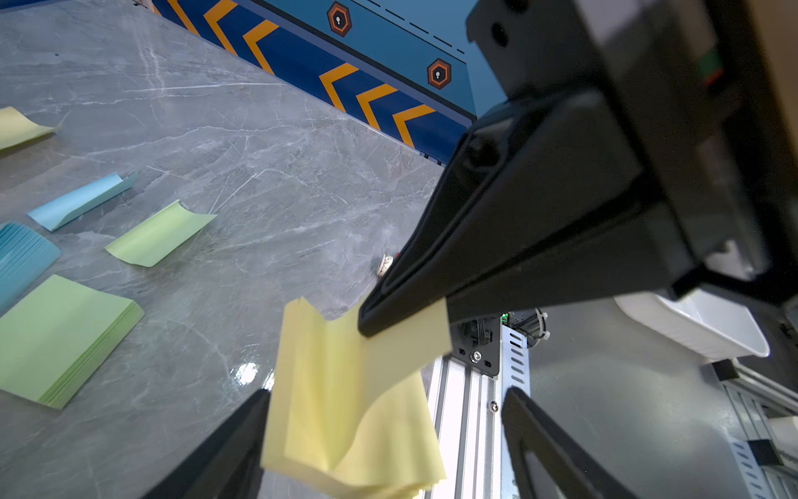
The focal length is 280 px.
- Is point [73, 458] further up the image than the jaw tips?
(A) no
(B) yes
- (A) no
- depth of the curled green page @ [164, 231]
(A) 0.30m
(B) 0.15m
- (A) 0.30m
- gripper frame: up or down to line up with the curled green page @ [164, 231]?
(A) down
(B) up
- (A) down
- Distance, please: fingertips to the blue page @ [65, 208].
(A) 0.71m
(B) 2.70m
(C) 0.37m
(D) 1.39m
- (C) 0.37m
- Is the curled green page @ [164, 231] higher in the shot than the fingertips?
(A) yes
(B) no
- (A) yes
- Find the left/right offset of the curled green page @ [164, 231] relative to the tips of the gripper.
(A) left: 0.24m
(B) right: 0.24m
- (A) left: 0.24m
